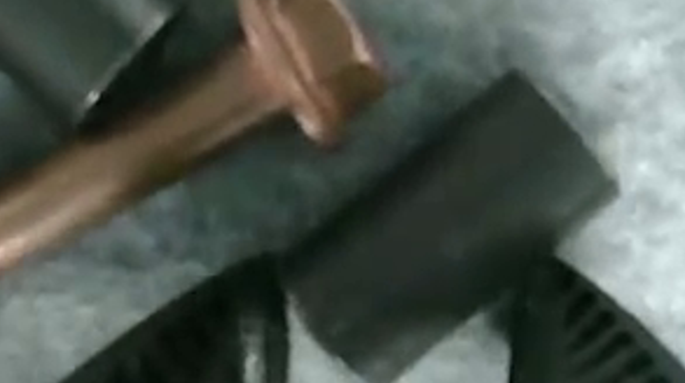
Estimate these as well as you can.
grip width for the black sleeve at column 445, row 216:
0.02 m
